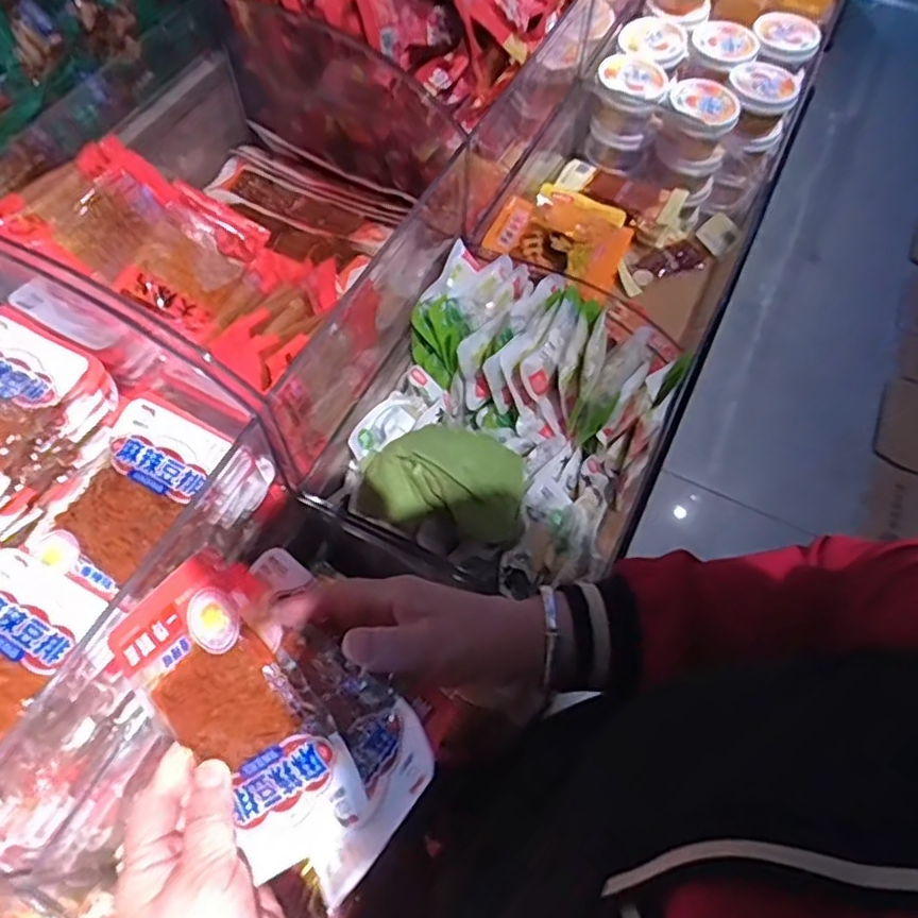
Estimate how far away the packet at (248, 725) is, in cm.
32.8
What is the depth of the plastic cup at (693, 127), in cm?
82.1
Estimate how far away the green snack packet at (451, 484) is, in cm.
54.8
